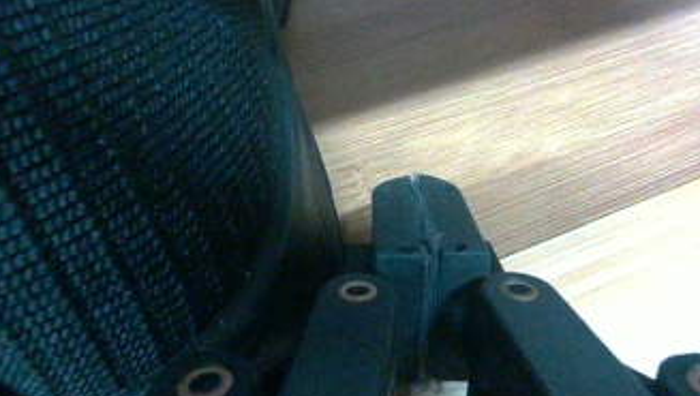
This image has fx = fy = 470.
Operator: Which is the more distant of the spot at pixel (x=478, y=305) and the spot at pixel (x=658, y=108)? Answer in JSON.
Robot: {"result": "spot at pixel (x=658, y=108)"}
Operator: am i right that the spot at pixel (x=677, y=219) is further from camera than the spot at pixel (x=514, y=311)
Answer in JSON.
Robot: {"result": true}
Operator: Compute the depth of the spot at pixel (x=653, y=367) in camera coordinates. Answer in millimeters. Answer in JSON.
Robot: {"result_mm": 93}
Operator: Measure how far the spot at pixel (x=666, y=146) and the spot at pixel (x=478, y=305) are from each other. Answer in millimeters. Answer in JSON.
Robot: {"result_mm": 99}
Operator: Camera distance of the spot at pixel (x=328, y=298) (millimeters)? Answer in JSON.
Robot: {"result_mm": 65}
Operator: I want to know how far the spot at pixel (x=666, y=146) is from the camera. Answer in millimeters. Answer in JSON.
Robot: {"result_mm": 129}
